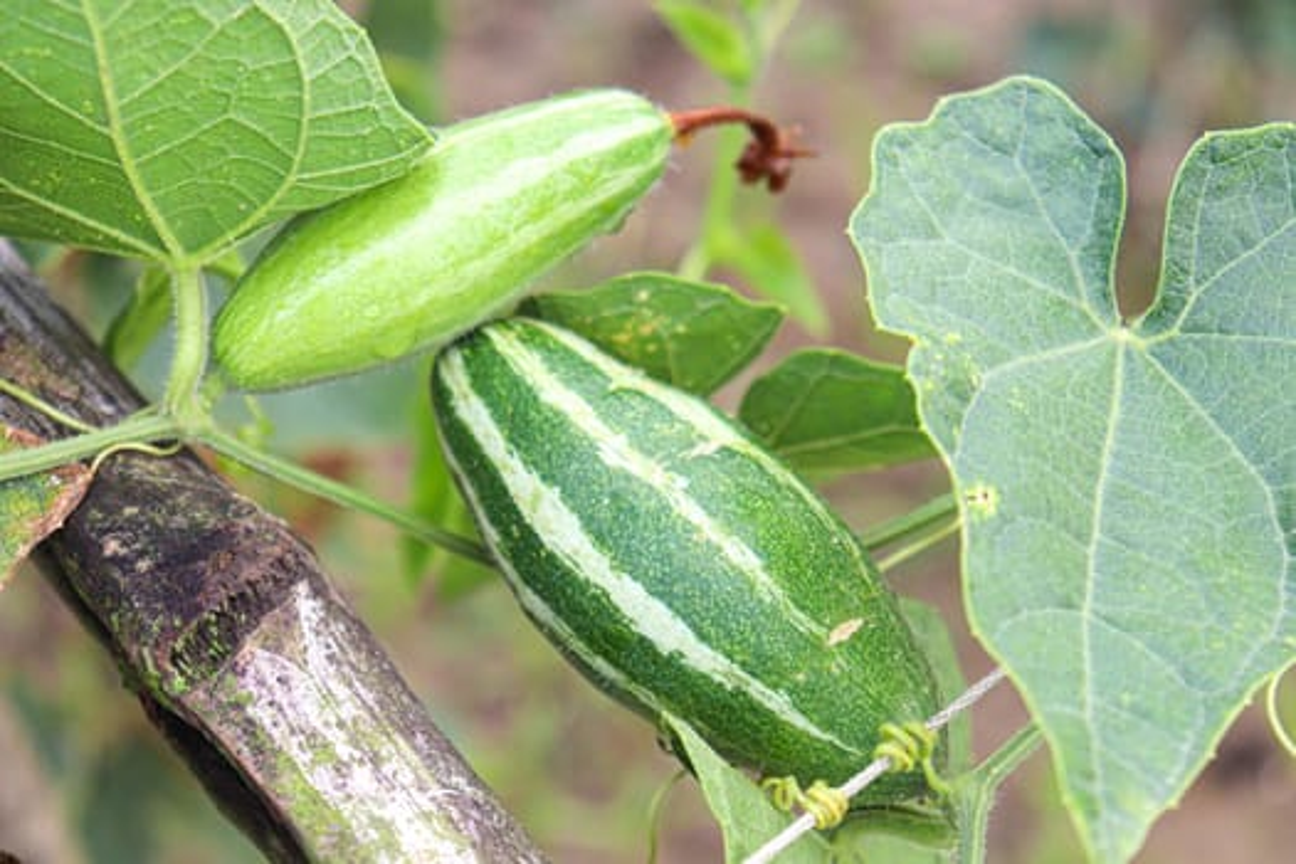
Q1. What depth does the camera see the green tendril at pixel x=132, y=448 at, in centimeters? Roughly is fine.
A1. 35cm.

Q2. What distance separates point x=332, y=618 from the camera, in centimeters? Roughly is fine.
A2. 33cm.

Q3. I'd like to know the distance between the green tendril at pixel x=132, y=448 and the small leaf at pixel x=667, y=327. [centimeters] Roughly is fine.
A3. 9cm.

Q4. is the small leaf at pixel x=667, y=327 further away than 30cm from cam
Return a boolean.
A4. True

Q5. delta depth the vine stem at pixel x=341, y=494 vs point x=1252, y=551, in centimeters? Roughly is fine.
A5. 5cm.

